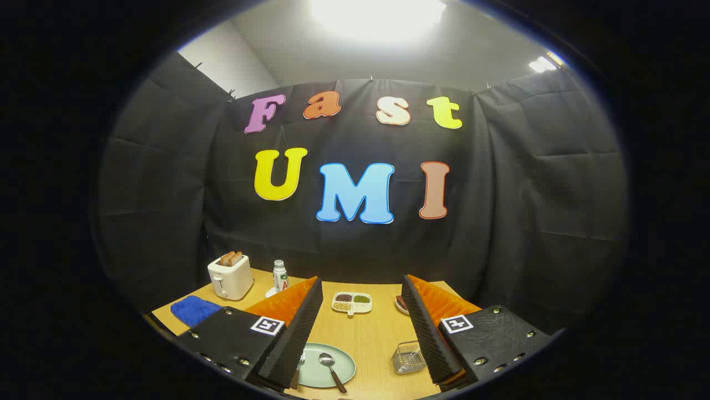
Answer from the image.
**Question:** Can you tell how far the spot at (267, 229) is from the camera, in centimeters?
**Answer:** 89.0 centimeters

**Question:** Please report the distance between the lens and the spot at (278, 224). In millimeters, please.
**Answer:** 886 millimeters

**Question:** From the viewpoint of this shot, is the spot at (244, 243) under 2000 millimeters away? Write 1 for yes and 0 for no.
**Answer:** 1

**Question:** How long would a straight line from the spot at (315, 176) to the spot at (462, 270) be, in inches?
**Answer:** 38.0 inches

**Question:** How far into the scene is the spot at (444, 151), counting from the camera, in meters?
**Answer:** 0.839 meters

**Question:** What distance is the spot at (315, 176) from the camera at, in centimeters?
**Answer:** 87.9 centimeters

